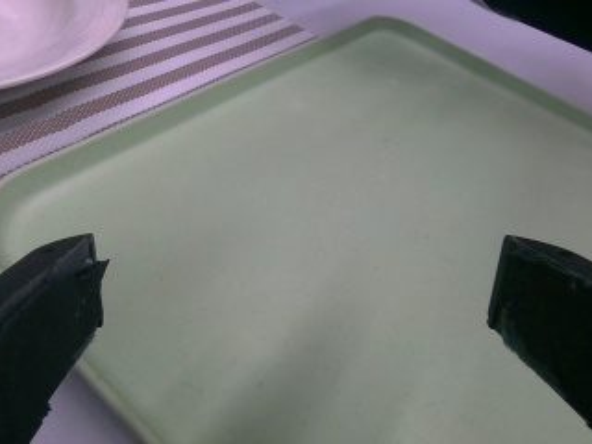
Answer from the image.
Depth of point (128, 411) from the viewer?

0.113 m

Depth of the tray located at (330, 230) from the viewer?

0.197 m

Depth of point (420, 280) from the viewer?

0.193 m

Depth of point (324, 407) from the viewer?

0.142 m

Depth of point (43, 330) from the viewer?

0.062 m

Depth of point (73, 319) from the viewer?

0.071 m

